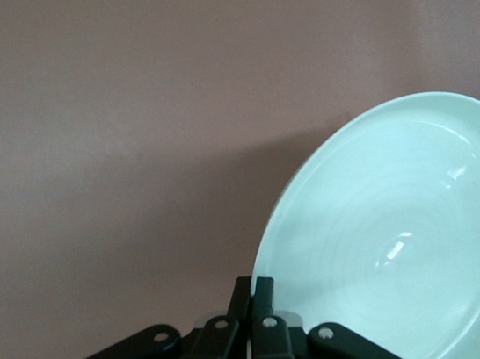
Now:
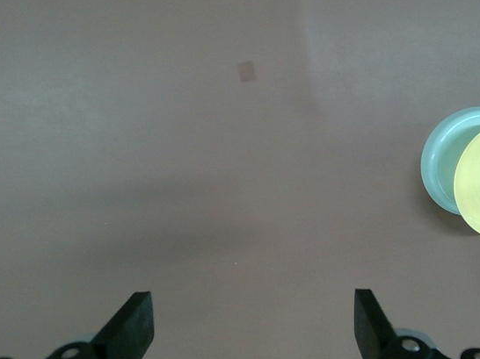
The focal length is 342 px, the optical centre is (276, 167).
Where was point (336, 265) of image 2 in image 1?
out of view
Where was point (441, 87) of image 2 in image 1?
out of view
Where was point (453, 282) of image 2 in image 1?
out of view
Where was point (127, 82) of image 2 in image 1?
[153, 176]
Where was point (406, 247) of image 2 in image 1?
out of view
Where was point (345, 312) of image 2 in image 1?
out of view
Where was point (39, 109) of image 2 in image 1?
[27, 232]
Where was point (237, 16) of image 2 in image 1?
[318, 49]
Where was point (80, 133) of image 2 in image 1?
[93, 261]
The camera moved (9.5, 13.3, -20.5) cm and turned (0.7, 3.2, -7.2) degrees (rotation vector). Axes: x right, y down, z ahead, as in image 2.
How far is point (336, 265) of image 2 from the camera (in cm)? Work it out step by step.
Same point in image 1: out of view, so can't triangulate
Depth ≈ 58.8 cm
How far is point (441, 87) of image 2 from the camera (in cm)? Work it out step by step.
Same point in image 1: out of view, so can't triangulate
Depth ≈ 54.2 cm
